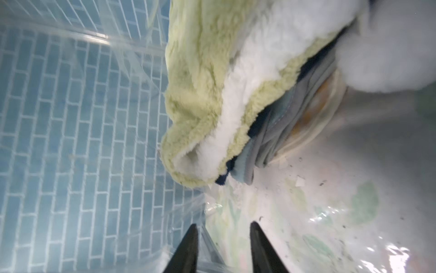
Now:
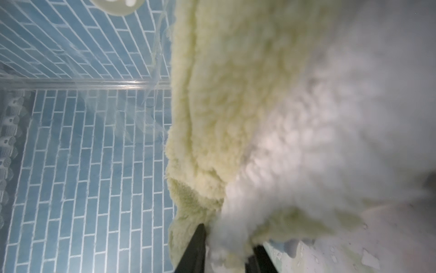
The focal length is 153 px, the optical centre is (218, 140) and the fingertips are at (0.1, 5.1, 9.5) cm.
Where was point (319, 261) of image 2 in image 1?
[269, 197]
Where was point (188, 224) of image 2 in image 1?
[183, 125]
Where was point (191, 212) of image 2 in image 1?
[187, 118]
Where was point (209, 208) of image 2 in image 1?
[202, 119]
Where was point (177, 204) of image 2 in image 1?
[176, 116]
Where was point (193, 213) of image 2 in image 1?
[189, 119]
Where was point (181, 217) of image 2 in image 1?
[178, 122]
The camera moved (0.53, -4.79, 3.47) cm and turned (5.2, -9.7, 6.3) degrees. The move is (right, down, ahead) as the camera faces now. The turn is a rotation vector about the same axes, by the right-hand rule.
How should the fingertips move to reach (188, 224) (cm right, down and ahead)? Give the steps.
In image 1: (183, 125)
Lens distortion: small, but non-square pixels can throw off triangulation
Depth by eye ≈ 9.7 cm
Right of the camera ≈ -1.9 cm
Down from the camera ≈ 5.0 cm
Offset = (right, down, depth) − fingertips = (-1.9, 5.0, 9.7) − (0.1, 5.1, 9.5) = (-2.0, -0.1, 0.2) cm
Between the fingers? yes
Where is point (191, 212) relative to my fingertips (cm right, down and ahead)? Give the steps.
In image 1: (187, 118)
Lens distortion: small, but non-square pixels can throw off triangulation
Depth by eye ≈ 9.8 cm
Right of the camera ≈ -1.8 cm
Down from the camera ≈ 4.3 cm
Offset = (right, down, depth) − fingertips = (-1.8, 4.3, 9.8) − (0.1, 5.1, 9.5) = (-1.9, -0.8, 0.3) cm
Between the fingers? maybe
